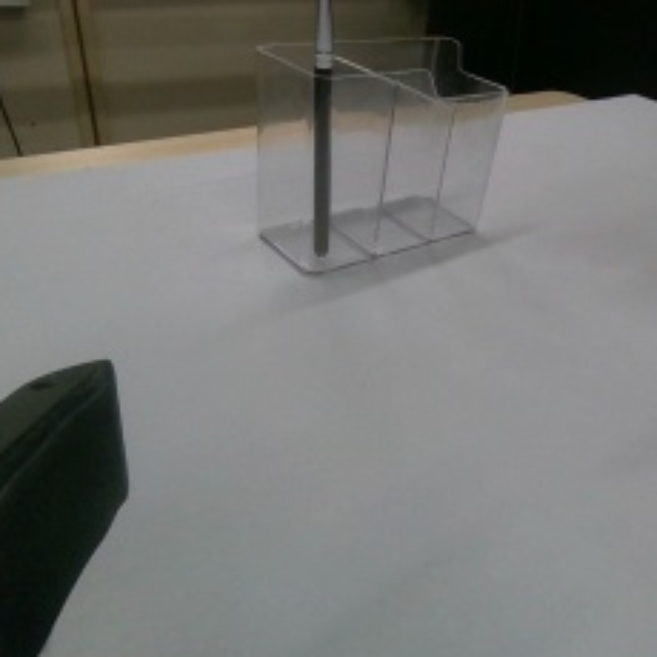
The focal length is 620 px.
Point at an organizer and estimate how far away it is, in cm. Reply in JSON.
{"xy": [418, 112], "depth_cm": 30.4}
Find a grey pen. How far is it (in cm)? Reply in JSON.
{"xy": [324, 58], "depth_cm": 26.1}
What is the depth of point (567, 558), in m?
0.200
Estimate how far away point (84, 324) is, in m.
0.277
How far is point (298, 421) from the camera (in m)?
0.240
